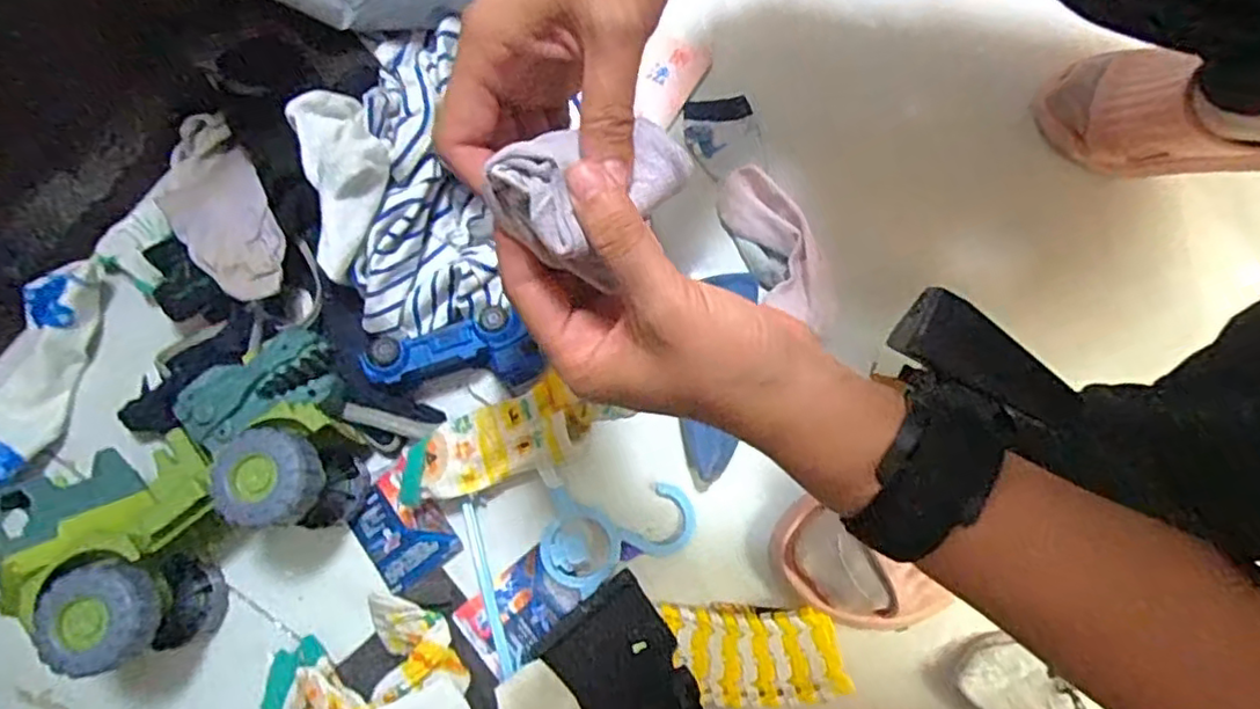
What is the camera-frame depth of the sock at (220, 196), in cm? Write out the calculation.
Edge pixels: (180, 125), (279, 292)
Real size across the line of sight ~ 14.2 cm
Size in pixels = sqrt((279 - 180)**2 + (292 - 125)**2) = 194 px
Focal length ~ 710 px
Depth = focal length * real size / size in pixels = 710 * 14.2 / 194 = 52.0 cm
